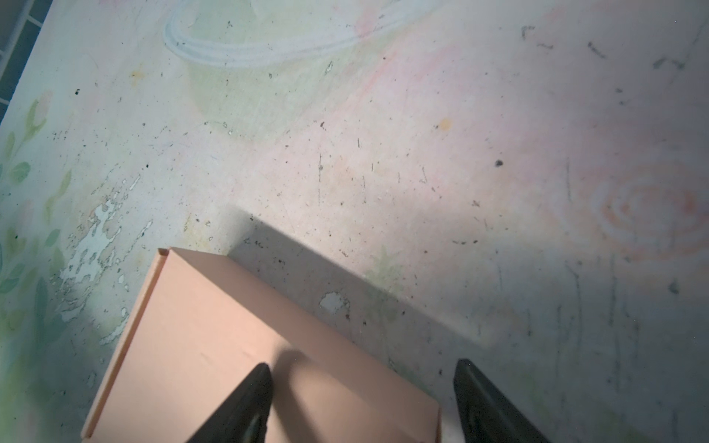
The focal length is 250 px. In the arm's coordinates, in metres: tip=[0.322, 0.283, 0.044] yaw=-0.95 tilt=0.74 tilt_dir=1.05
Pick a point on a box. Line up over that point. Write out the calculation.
Box: at (210, 322)
Going straight down, the gripper lands at: (357, 374)
Offset right in the image ≈ -0.062 m
Offset up in the image ≈ 0.018 m
Image right, in the arm's axes = (cos(yaw), sin(yaw)) = (cos(-0.95), sin(-0.95)) = (0.582, -0.813)
Image up, in the arm's axes = (-sin(yaw), cos(yaw)) = (0.813, 0.582)
Move = offset right * image right + offset up * image up = -0.062 * (0.582, -0.813) + 0.018 * (0.813, 0.582) = (-0.021, 0.061) m
Goal = tip + move = (0.322, 0.283) + (-0.021, 0.061) = (0.301, 0.344) m
Distance to move = sqrt((-0.021)^2 + 0.061^2) = 0.065 m
Lined up to begin with (within 0.02 m)? 0.065 >= 0.02, so no
